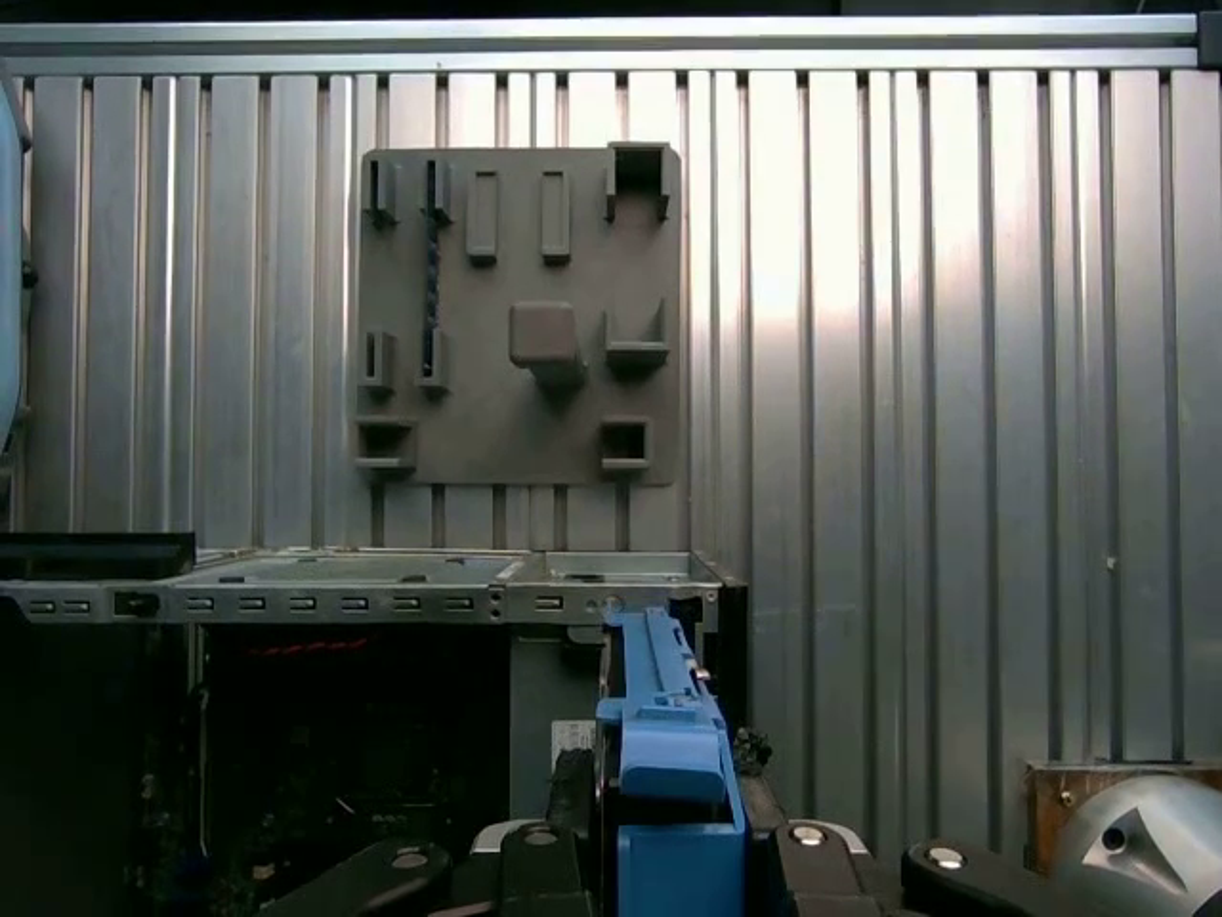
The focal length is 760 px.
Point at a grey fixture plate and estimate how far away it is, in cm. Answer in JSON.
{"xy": [524, 211], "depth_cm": 48.1}
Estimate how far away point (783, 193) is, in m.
0.493
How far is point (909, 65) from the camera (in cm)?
49.4
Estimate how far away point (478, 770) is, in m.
0.466
